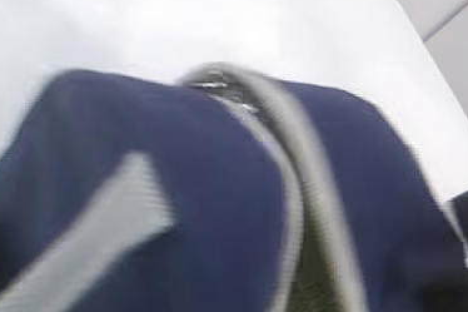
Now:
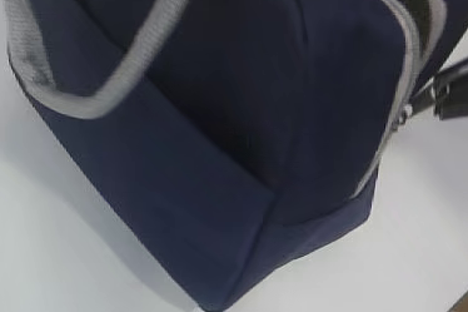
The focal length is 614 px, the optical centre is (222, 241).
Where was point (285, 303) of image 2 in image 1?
out of view
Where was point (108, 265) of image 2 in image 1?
out of view
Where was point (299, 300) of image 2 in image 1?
out of view
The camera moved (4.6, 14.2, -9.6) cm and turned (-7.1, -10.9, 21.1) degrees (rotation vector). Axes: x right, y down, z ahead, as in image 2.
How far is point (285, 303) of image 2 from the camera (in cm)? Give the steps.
Match in image 1: out of view, so can't triangulate
Depth ≈ 37.8 cm
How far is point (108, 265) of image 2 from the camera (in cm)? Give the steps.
Match in image 1: out of view, so can't triangulate
Depth ≈ 36.5 cm
